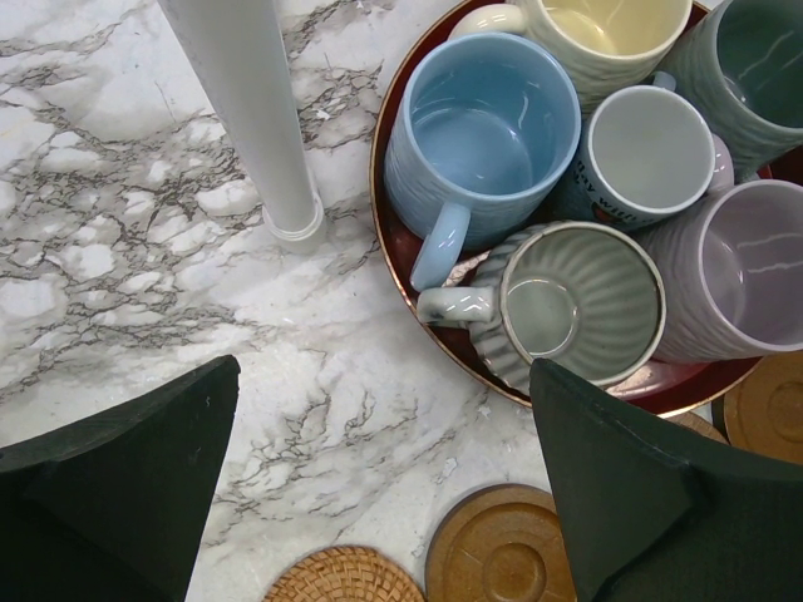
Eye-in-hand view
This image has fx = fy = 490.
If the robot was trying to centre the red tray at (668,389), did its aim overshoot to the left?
Yes.
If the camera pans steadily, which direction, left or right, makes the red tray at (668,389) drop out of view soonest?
Left.
